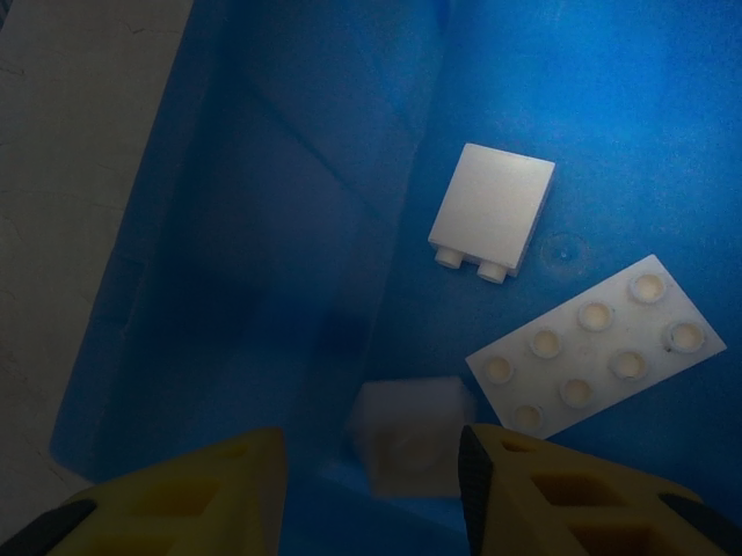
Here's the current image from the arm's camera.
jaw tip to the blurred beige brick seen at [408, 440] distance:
45 millimeters
